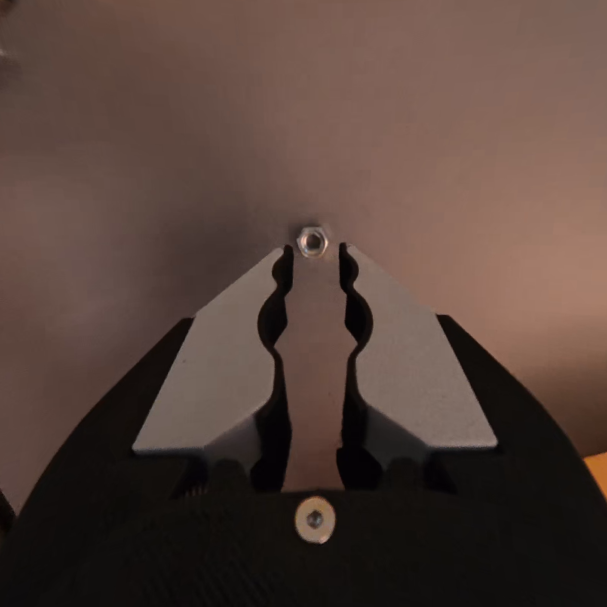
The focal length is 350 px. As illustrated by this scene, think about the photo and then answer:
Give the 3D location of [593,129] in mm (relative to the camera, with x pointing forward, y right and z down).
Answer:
(155, 142, -87)

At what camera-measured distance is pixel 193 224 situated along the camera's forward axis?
0.686ft

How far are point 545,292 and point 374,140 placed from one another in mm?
125

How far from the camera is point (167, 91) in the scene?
0.187m

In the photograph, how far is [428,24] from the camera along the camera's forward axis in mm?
154

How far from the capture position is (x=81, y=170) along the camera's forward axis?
0.211m

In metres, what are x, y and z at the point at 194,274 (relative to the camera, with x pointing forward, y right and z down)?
(0.219, -0.067, -0.021)

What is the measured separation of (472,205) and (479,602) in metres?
0.174

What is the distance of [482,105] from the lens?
0.161 meters

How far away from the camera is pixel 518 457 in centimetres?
6.2

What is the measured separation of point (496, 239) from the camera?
7.08 inches

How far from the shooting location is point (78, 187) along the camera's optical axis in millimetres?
215

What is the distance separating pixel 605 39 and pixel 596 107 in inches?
1.13

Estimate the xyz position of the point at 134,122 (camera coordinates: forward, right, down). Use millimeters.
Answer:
(196, -96, -106)

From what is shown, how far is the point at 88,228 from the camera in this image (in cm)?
22.2

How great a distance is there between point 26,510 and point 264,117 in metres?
0.184

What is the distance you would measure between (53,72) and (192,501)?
0.250 m
